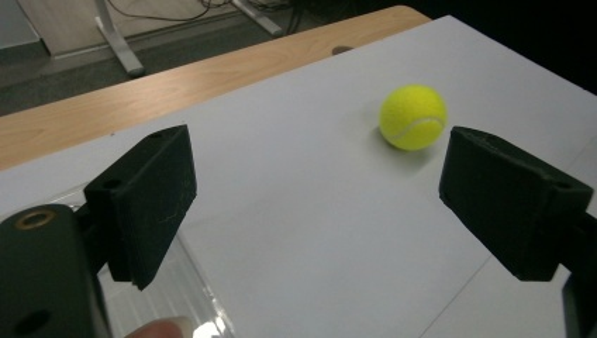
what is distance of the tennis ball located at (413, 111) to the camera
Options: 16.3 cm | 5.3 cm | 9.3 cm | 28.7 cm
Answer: 28.7 cm
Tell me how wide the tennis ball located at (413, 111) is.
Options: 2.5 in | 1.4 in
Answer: 2.5 in
